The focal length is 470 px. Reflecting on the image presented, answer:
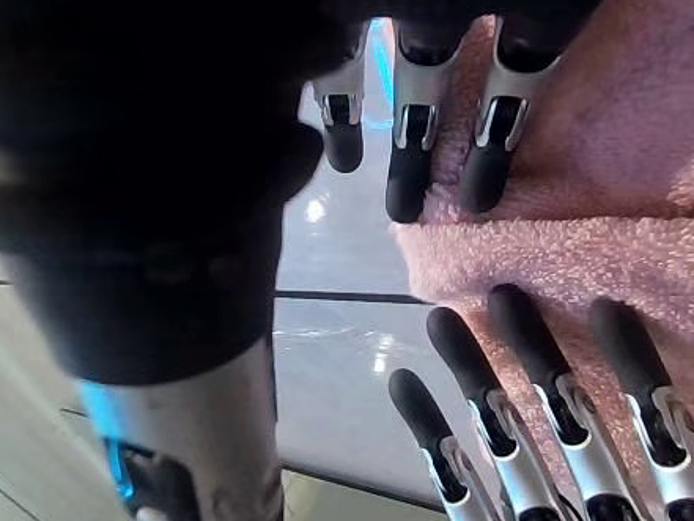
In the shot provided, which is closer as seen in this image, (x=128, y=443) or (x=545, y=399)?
(x=128, y=443)

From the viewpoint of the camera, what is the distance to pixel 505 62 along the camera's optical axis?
109 mm

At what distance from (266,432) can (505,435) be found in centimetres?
10.7

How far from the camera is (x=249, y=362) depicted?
63 millimetres

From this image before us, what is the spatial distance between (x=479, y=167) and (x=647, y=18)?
54 millimetres

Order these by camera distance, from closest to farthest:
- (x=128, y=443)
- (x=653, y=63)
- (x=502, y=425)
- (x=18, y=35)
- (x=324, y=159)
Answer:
(x=18, y=35), (x=128, y=443), (x=653, y=63), (x=502, y=425), (x=324, y=159)

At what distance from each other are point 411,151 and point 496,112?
0.030 metres

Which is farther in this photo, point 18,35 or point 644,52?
point 644,52

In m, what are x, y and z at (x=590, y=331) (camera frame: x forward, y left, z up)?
(0.158, -0.082, -0.024)

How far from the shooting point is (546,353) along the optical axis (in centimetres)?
15.4

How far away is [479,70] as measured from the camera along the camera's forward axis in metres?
0.141

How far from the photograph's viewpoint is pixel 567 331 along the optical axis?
0.554 ft

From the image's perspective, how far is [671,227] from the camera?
12.8 centimetres

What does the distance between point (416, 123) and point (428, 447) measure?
0.110m

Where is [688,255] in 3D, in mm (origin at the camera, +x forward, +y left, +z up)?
(126, -91, 1)

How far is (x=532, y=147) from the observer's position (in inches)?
5.76

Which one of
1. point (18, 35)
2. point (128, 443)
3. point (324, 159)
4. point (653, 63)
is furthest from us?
point (324, 159)

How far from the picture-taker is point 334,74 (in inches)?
4.76

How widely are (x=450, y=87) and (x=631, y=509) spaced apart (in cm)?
12.7

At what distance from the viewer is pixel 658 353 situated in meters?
0.143

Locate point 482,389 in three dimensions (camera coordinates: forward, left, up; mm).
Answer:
(161, -46, -44)

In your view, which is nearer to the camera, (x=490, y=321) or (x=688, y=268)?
(x=688, y=268)

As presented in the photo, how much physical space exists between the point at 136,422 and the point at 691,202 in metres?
0.148
